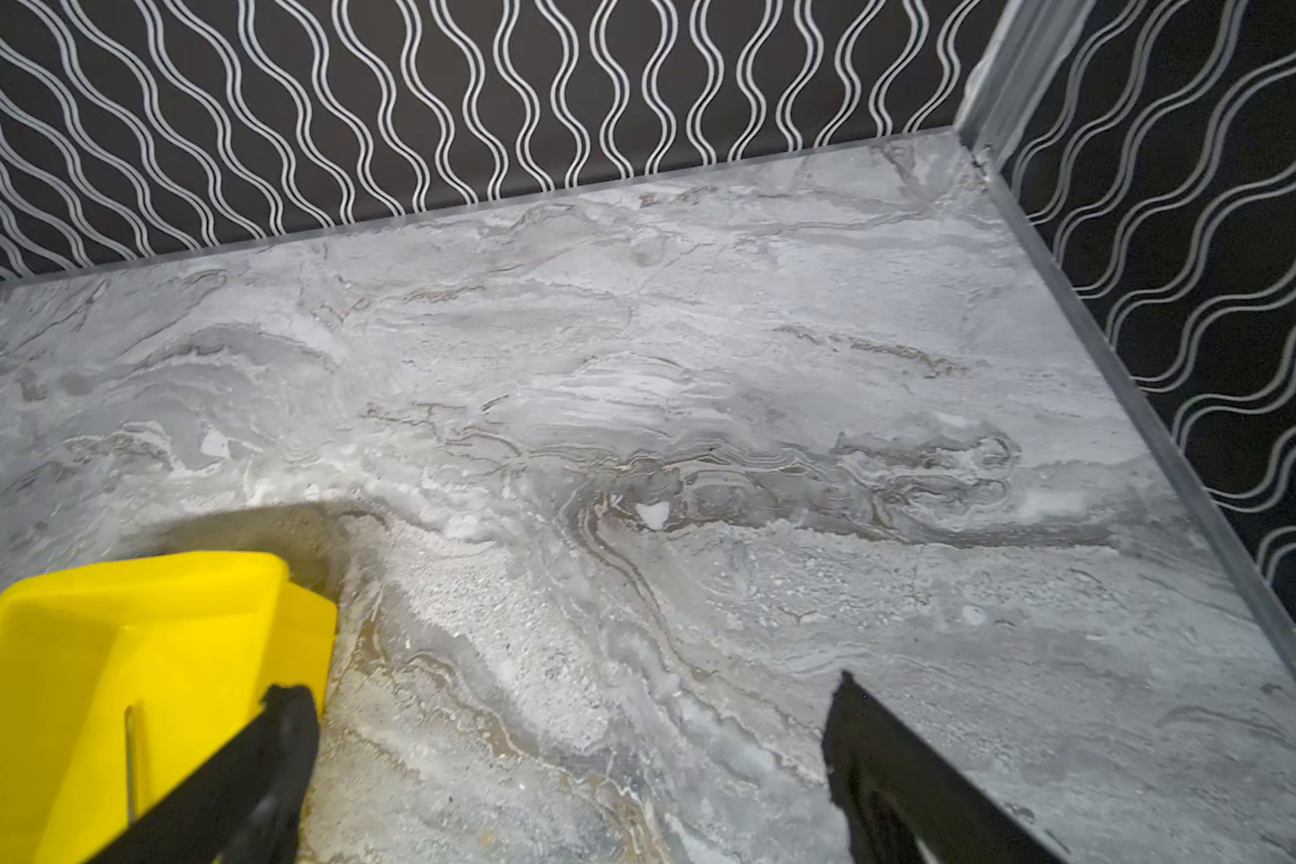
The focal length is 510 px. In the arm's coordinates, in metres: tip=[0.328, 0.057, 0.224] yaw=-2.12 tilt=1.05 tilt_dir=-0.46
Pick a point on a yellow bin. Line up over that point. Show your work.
Yellow bin: at (127, 662)
Spot straight below the gripper: (641, 766)
Offset right in the image ≈ -0.335 m
Offset up in the image ≈ 0.051 m
Image right, in the arm's axes = (cos(yaw), sin(yaw)) = (cos(-2.12), sin(-2.12)) = (-0.522, -0.853)
Image up, in the arm's axes = (-sin(yaw), cos(yaw)) = (0.853, -0.522)
Move = offset right × image right + offset up × image up = -0.335 × (-0.522, -0.853) + 0.051 × (0.853, -0.522) = (0.218, 0.259) m
Target = tip + move = (0.328, 0.057) + (0.218, 0.259) = (0.546, 0.316) m
Length of the move = √(0.218² + 0.259²) = 0.339 m
Lined up before the move (within 0.02 m)? 0.339 ≥ 0.02, so no
